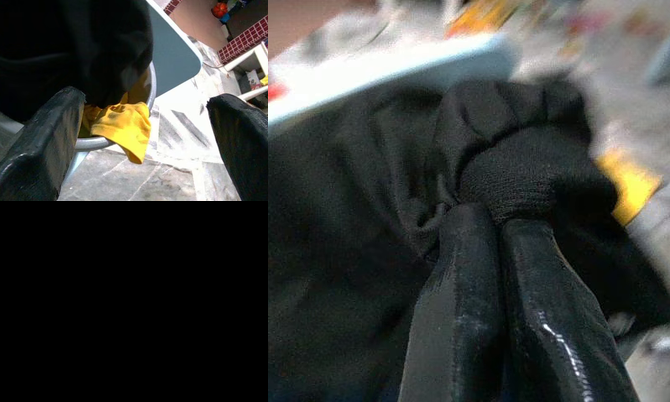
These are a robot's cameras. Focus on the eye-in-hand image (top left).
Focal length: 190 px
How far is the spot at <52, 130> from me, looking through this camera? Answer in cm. 6.3 cm
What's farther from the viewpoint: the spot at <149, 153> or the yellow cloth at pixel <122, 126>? the spot at <149, 153>
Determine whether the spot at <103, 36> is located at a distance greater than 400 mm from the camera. no
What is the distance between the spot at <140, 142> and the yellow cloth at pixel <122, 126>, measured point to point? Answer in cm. 3.6 cm
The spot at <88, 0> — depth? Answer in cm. 17.7 cm
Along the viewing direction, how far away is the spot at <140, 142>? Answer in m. 0.295 m
